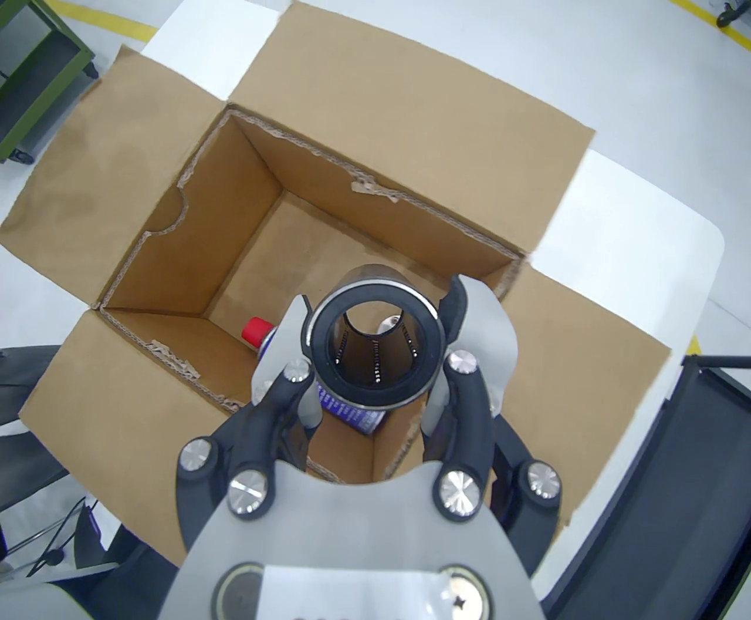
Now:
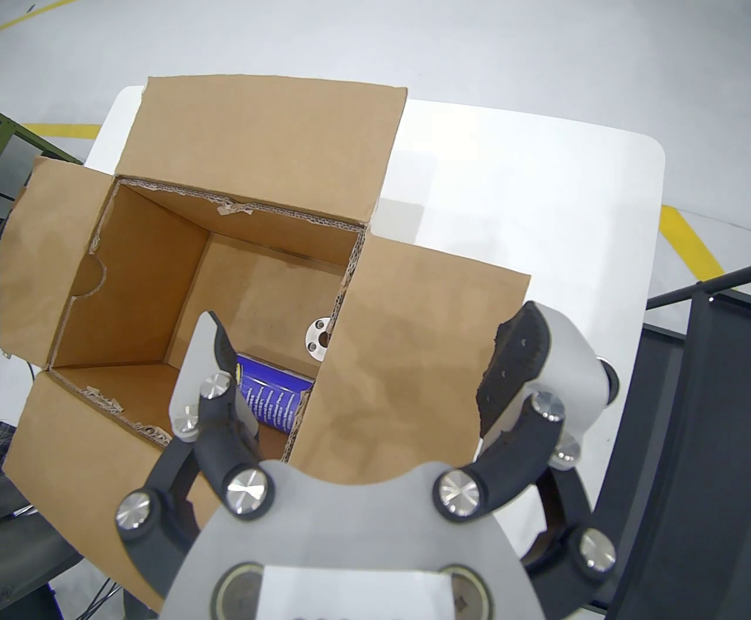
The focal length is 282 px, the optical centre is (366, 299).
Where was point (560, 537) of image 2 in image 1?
on the gripper
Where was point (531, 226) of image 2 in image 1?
[606, 277]
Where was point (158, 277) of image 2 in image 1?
[226, 226]
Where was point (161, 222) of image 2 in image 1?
[249, 168]
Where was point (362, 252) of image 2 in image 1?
[517, 281]
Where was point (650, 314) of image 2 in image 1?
hidden
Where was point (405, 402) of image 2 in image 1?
[532, 435]
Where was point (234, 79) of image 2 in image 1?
[407, 46]
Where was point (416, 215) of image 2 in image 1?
hidden
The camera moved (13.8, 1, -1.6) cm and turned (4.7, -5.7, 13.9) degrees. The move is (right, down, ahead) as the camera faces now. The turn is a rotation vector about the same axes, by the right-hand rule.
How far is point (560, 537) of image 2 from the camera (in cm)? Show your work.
In image 1: it moves with the camera, so can't triangulate
Depth ~ 6.2 cm
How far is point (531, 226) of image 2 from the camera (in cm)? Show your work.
In image 1: (606, 277)
Lens distortion: too large to triangulate
Depth ~ 34.9 cm
